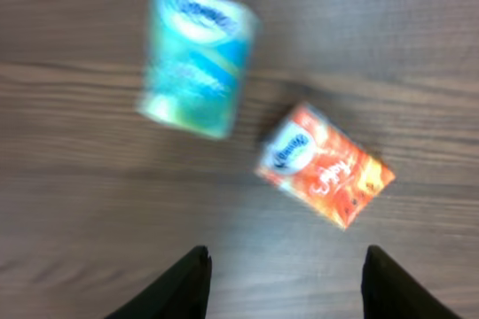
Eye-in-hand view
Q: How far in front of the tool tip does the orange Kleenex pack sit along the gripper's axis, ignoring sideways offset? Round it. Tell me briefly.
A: Around 8 cm forward.
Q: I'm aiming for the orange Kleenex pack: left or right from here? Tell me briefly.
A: From what I can see, right.
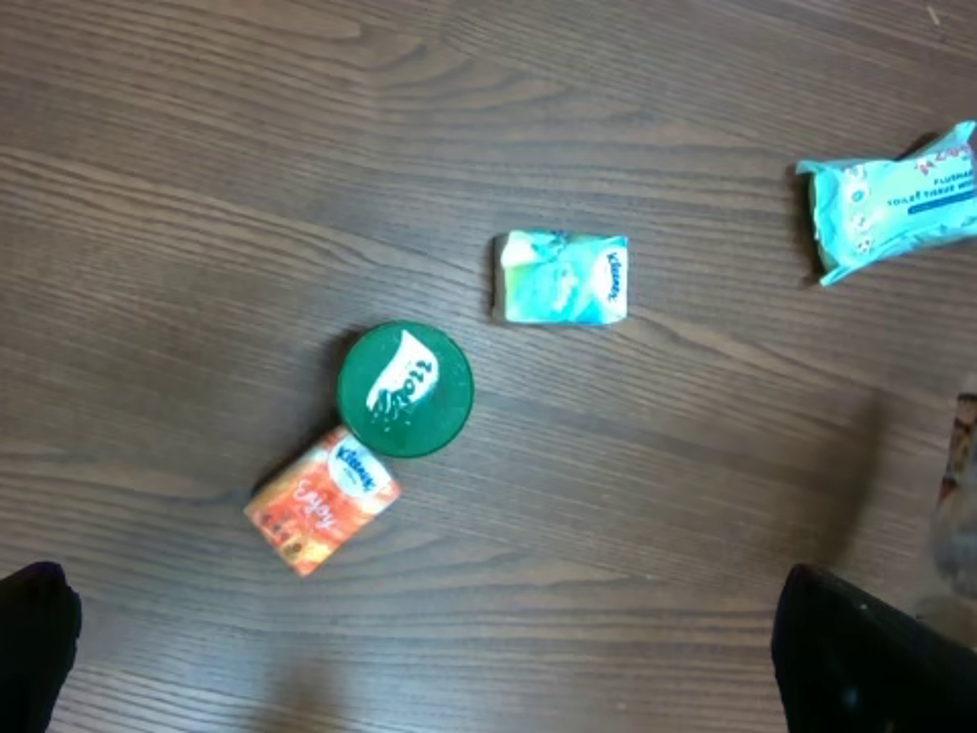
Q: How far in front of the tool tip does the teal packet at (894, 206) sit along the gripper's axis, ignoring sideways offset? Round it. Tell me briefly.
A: Around 32 cm forward.
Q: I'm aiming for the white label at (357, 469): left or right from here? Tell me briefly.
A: From what I can see, left.
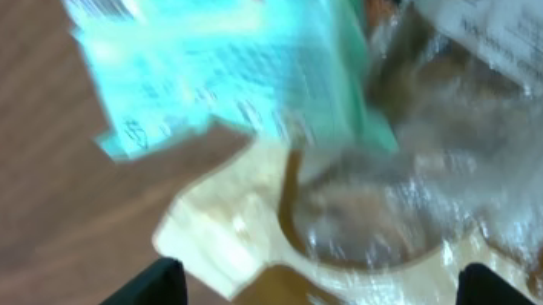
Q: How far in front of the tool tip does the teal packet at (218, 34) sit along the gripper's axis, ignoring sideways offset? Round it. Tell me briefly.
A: Around 8 cm forward.
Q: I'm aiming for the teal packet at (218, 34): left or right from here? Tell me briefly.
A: From what I can see, left.
